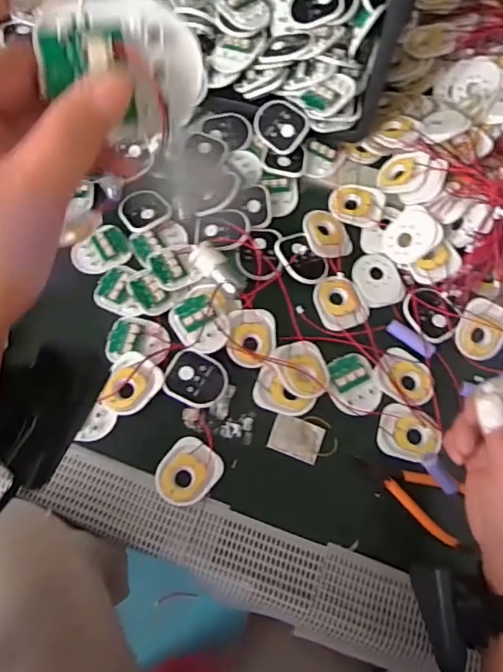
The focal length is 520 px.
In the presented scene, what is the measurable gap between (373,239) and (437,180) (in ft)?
0.28

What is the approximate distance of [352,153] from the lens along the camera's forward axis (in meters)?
0.60

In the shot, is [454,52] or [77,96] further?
[454,52]

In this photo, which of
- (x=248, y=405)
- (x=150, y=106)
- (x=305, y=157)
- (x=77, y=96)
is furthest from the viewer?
(x=305, y=157)

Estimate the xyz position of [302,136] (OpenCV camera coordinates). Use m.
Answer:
(0.057, -0.222, 0.577)

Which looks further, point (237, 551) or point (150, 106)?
point (237, 551)

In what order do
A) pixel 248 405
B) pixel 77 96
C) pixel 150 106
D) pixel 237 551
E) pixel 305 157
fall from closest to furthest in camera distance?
pixel 77 96, pixel 150 106, pixel 237 551, pixel 248 405, pixel 305 157

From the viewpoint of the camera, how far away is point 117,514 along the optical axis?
18.15 inches

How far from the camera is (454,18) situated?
2.048 feet

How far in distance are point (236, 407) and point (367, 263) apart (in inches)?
8.07

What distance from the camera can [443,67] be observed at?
628 mm

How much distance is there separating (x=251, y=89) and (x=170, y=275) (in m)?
0.23

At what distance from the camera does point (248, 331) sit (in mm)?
515

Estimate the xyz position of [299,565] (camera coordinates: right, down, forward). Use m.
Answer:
(0.042, 0.197, 0.448)

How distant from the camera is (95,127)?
18.2cm

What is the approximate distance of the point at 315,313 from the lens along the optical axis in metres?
0.53

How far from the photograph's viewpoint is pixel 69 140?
6.98 inches

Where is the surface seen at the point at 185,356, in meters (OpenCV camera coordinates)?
(-0.064, 0.020, 0.500)

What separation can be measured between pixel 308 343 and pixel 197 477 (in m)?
0.17

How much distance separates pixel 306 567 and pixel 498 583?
157 mm

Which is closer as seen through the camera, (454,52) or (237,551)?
(237,551)

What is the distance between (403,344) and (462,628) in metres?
0.25

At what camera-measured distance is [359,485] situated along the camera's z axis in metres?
0.47
